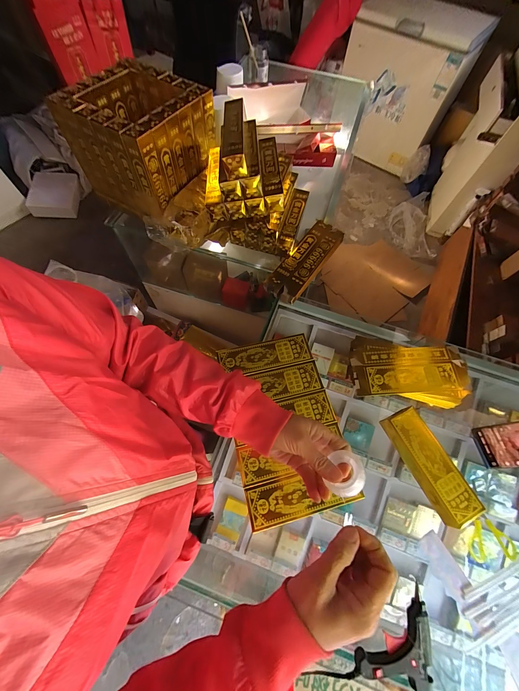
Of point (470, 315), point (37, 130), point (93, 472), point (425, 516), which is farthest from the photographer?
point (37, 130)

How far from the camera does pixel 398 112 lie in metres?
1.86

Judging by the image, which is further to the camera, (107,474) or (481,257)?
(481,257)

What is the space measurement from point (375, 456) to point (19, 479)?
2.000 feet

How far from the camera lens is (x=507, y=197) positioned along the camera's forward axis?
51.86 inches

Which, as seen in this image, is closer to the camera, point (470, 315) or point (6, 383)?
point (6, 383)

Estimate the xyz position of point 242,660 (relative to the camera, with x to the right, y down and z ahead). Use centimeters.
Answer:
(-1.5, 26.3, 21.3)

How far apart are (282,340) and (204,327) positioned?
0.61m

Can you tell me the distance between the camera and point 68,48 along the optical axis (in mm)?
1489

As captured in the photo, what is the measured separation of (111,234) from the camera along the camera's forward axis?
2.02 meters

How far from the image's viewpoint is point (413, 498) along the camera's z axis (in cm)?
57.5

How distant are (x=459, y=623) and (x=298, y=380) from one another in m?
0.60

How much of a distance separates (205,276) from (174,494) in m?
1.11

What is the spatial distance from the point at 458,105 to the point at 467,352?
7.601 ft

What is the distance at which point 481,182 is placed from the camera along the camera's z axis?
4.914ft

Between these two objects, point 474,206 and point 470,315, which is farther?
point 474,206

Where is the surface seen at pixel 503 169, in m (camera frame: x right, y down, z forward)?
(1.327, -0.959, 1.385)

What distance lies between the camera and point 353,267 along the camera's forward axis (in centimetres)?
180.8

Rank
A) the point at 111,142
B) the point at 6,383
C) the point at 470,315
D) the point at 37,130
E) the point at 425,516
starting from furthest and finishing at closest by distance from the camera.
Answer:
the point at 37,130
the point at 470,315
the point at 425,516
the point at 111,142
the point at 6,383

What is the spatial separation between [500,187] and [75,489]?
2.17m

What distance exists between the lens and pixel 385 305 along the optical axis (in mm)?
1636

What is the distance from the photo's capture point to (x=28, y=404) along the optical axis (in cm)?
17.4

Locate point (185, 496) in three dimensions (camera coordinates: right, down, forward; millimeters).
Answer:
(-80, 163, 275)
